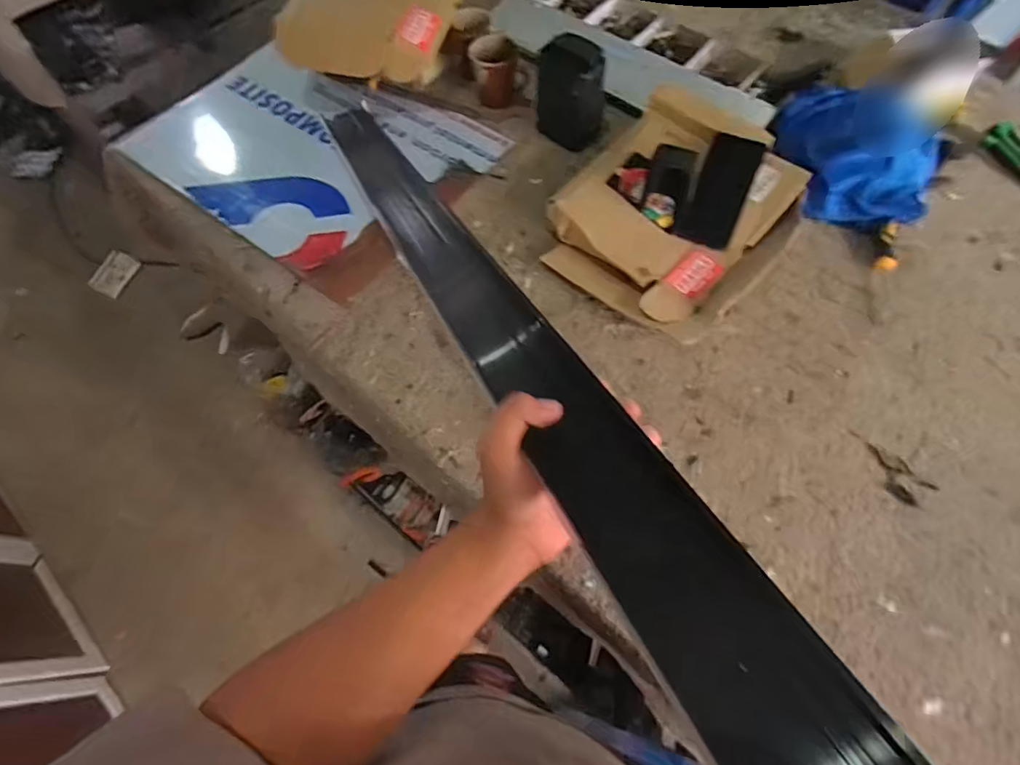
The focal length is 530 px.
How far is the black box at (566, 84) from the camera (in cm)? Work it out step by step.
Opposite edges: (570, 32), (570, 151)
Physical size ≈ 18.5 cm
Size in pixels = 151 - 32 = 119 px
Distance from the camera = focal length · physical size / size in pixels = 530 · 18.5 / 119 = 82.4 cm
